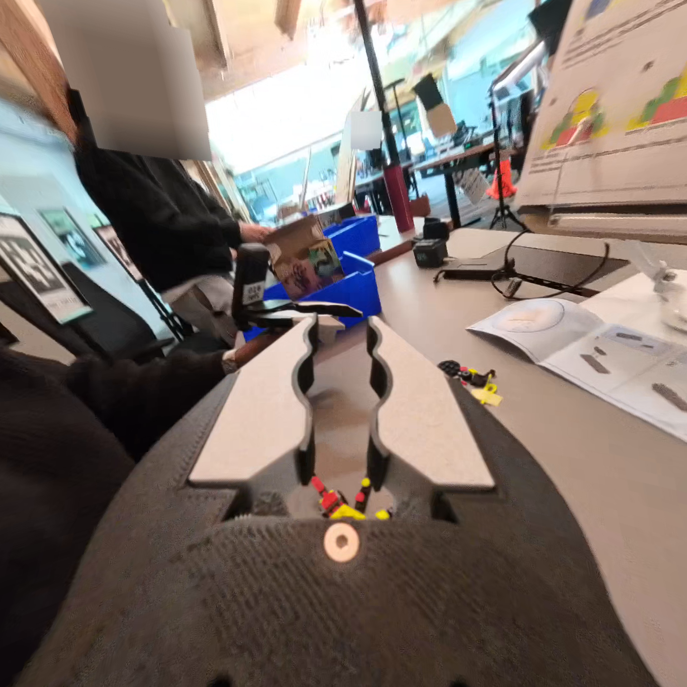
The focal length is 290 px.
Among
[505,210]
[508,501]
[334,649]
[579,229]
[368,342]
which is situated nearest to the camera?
[334,649]

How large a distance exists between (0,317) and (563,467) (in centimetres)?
388.9

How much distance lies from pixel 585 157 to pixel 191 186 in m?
1.184

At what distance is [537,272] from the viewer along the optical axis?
0.514 meters

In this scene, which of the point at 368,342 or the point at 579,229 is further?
the point at 579,229

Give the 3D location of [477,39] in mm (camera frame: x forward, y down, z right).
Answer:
(4483, -4734, 2090)

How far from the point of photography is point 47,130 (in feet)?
12.906

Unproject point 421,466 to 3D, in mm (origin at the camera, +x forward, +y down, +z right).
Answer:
(67, 28, 18)

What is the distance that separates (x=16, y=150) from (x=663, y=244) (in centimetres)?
572.2

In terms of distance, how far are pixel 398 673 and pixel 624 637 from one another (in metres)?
0.036

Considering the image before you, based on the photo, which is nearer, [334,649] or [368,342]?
[334,649]

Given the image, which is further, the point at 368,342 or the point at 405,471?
the point at 368,342

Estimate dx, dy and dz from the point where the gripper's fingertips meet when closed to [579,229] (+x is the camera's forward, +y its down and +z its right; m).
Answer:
(0.136, -0.100, 0.237)

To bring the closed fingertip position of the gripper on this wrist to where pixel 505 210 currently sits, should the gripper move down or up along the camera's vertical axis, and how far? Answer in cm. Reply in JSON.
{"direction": "up", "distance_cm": 95.0}

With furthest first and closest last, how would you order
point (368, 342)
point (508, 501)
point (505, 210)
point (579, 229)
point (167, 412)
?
point (505, 210) > point (167, 412) > point (579, 229) > point (368, 342) > point (508, 501)

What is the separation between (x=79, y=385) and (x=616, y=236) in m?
0.647

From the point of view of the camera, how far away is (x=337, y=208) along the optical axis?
1.132 metres

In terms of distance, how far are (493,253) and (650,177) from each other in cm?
42.0

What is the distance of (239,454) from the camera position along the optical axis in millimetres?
69

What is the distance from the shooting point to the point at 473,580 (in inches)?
1.80

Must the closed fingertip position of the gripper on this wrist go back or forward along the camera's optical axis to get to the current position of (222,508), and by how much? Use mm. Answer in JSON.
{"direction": "back", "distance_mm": 94}

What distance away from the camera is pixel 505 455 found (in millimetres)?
69

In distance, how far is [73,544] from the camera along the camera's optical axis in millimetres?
225

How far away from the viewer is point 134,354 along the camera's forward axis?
1.077 meters

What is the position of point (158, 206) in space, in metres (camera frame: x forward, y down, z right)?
(0.904, -0.428, -0.581)

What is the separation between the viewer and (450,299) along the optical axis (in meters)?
0.547

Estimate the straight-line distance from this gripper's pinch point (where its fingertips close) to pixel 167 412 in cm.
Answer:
40.2
